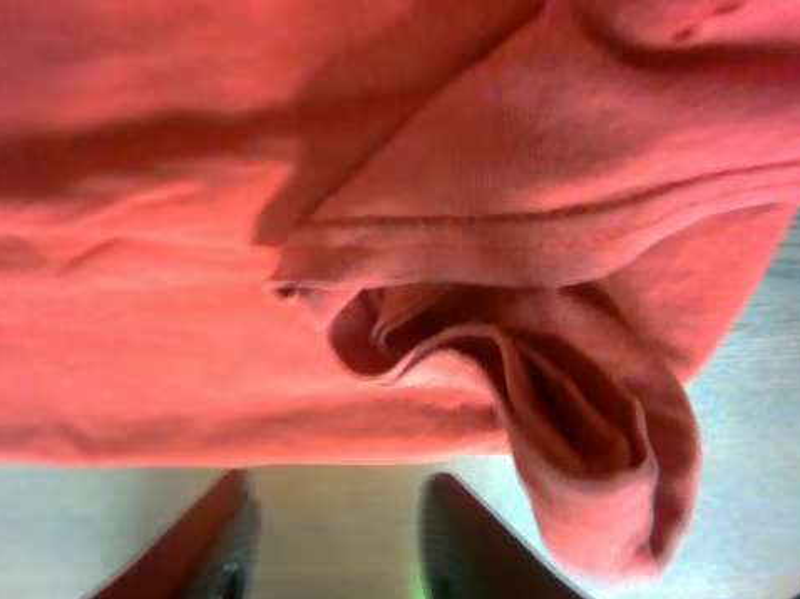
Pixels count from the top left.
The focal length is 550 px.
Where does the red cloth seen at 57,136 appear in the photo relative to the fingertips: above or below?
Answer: above
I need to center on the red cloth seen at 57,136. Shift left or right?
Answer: left
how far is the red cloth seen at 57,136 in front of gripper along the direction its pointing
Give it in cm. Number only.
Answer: 5.5
